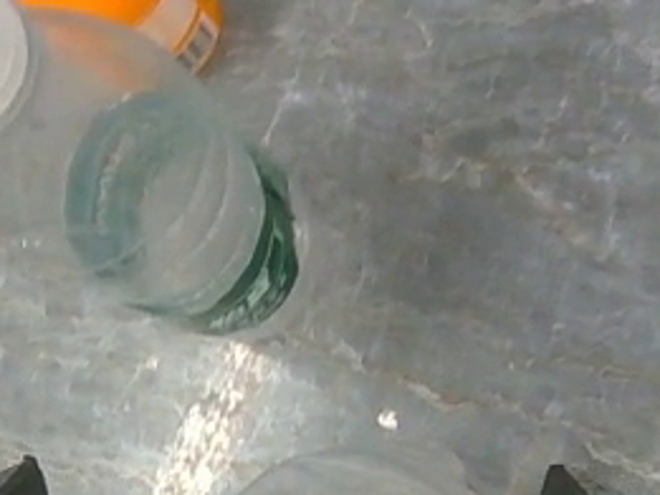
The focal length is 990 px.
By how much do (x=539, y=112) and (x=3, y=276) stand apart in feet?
0.75

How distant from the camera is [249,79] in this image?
40.9 centimetres

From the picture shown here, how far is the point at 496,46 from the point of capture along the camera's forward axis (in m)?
0.39

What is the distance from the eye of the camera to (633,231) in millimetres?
365

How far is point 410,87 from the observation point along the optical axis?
0.39m

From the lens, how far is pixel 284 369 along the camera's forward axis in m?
0.38

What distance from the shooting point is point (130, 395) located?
1.289 ft

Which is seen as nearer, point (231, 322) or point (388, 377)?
point (231, 322)

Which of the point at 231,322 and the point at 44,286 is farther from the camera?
the point at 44,286

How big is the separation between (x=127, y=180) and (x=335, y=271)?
167mm

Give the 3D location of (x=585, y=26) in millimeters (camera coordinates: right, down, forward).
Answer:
(96, -82, 384)

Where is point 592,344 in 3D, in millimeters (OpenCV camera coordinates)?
(95, 36, 360)

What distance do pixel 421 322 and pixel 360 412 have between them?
0.136 ft

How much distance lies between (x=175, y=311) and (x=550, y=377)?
0.15m

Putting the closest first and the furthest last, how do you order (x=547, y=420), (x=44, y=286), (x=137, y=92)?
(x=137, y=92) → (x=547, y=420) → (x=44, y=286)

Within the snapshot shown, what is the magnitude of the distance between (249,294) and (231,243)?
1.27 inches

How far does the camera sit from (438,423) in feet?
1.20

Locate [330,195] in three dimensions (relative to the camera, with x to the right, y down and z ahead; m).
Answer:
(0.000, -0.019, 0.391)

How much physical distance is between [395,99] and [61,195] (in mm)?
203

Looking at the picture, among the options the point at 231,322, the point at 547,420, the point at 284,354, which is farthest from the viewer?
the point at 284,354

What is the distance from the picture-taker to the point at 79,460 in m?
0.39

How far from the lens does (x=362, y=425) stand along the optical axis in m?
0.37

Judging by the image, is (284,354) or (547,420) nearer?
(547,420)
